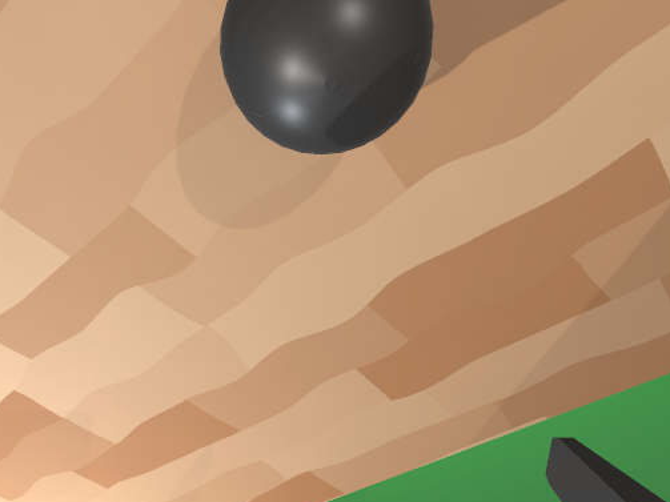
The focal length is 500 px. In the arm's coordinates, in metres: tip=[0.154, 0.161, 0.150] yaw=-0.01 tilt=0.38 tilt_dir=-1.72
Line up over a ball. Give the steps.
Ball: pixel (327, 48)
Spot straight below the gripper: (276, 112)
Offset right in the picture ≈ 0.015 m
Offset up in the picture ≈ 0.044 m
Picture right, in the arm's axes = (cos(yaw), sin(yaw)) = (cos(-0.01), sin(-0.01)) = (1.000, -0.010)
Picture up, in the arm's axes = (-sin(yaw), cos(yaw)) = (0.010, 1.000)
Move = offset right × picture right + offset up × picture up = 0.015 × (1.000, -0.010) + 0.044 × (0.010, 1.000) = (0.015, 0.044) m
New position = tip + move = (0.154, 0.161) + (0.015, 0.044) = (0.169, 0.205) m
Distance to move = √(0.015² + 0.044²) = 0.046 m
Lined up already (within 0.02 m)? 0.046 ≥ 0.02, so no
